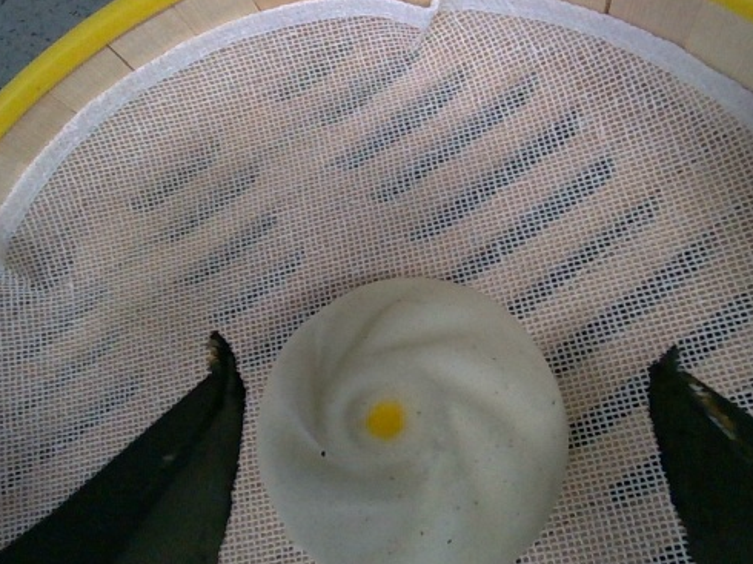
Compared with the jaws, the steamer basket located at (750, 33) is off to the right.
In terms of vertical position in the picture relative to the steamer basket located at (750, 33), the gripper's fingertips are further down.
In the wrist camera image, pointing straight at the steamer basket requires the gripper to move up.
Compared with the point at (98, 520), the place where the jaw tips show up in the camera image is higher.
